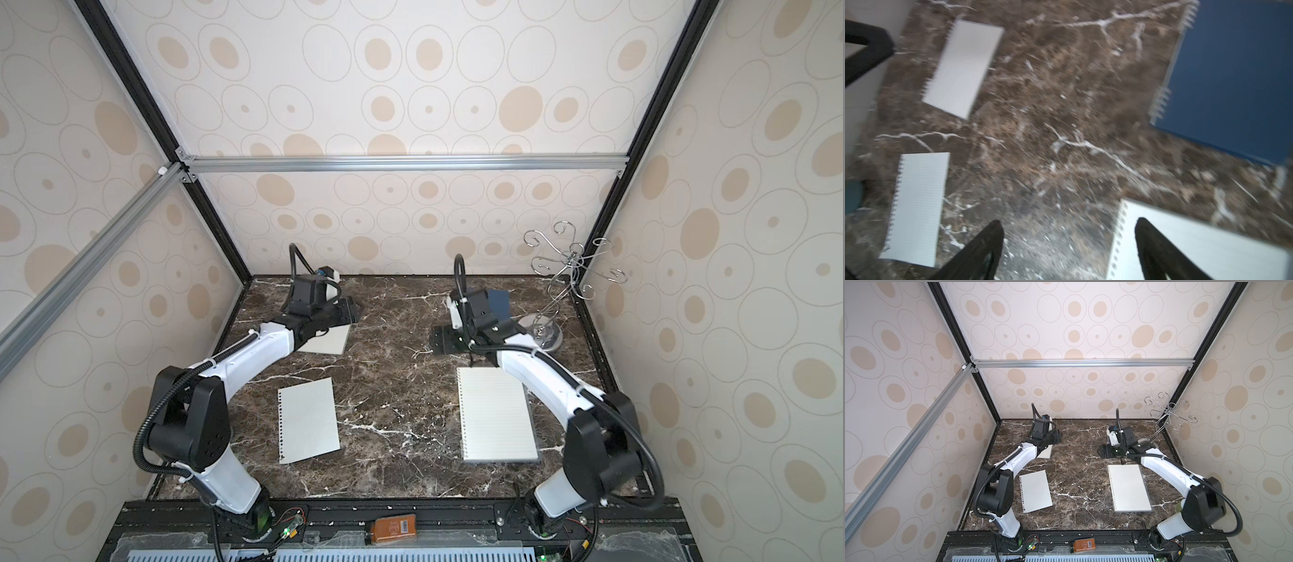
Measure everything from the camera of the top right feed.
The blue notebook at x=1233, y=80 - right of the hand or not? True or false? true
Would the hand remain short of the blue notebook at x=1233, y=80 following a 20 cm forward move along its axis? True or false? false
